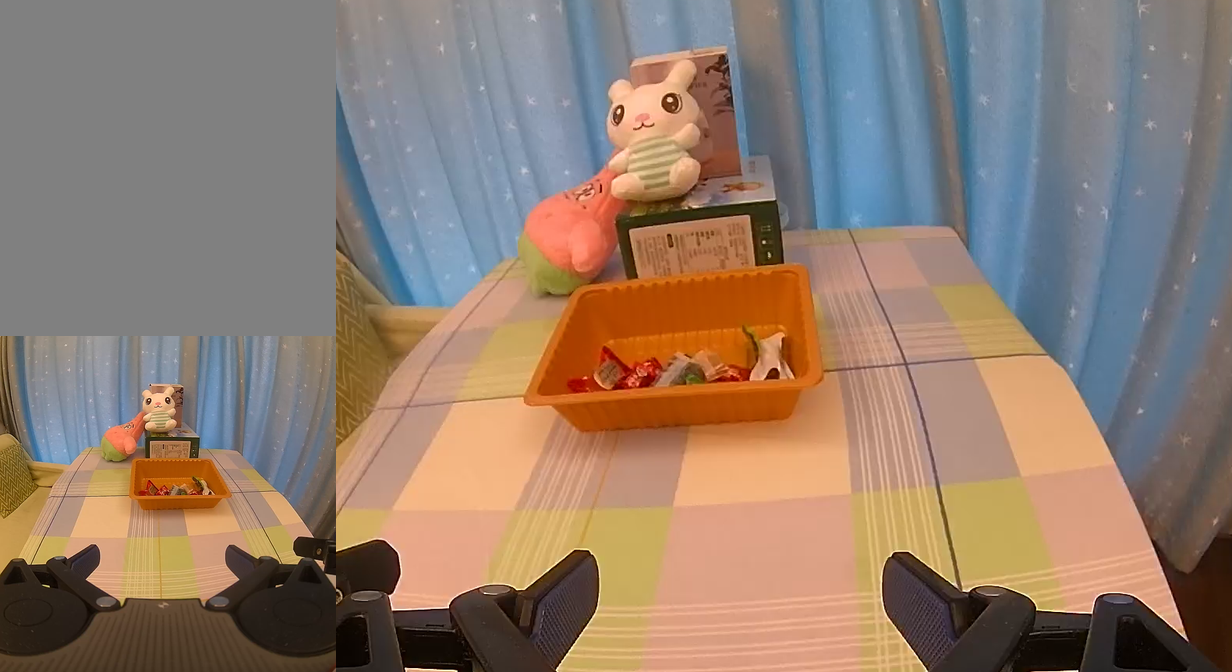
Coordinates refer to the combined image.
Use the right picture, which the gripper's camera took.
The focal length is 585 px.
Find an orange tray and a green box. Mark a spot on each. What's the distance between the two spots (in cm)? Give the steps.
Orange tray: at (677, 409), depth ≈ 53.4 cm
Green box: at (704, 242), depth ≈ 70.2 cm
Difference in the image plane ≈ 21.2 cm
Depth difference = 70.2 - 53.4 = 16.8 cm
Total distance = sqrt(difference in the image plane^2 + depth difference^2) = sqrt(21.2^2 + 16.8^2) = 27.0 cm
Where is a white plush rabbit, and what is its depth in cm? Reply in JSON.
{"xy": [654, 144], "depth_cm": 66.6}
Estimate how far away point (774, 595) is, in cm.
40.1
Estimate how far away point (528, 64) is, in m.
0.910
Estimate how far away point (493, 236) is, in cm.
126.6
